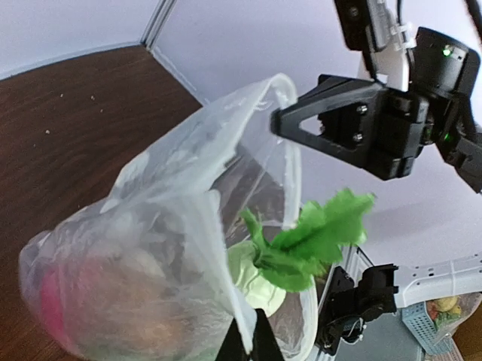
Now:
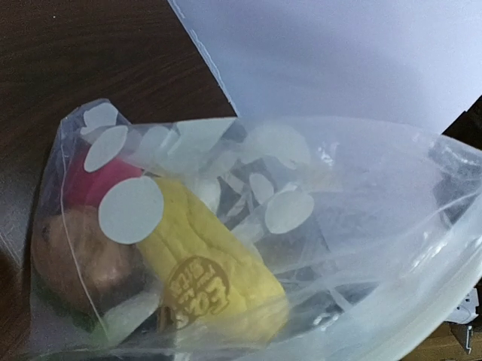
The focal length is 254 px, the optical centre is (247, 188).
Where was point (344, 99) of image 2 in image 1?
hidden
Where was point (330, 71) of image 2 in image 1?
hidden
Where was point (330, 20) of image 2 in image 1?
[299, 60]
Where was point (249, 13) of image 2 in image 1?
[240, 74]
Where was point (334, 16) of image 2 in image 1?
[300, 56]
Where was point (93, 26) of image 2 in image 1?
[129, 112]
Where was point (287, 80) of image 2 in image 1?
hidden
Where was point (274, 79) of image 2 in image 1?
hidden
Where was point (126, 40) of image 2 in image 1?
[153, 117]
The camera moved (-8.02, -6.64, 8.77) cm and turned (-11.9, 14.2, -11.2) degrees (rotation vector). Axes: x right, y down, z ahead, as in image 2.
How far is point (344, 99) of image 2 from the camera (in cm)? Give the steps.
Match in image 1: hidden, so can't triangulate
Depth by eye ≈ 40.4 cm
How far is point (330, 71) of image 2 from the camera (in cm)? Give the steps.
Match in image 1: hidden, so can't triangulate
Depth by eye ≈ 38.3 cm
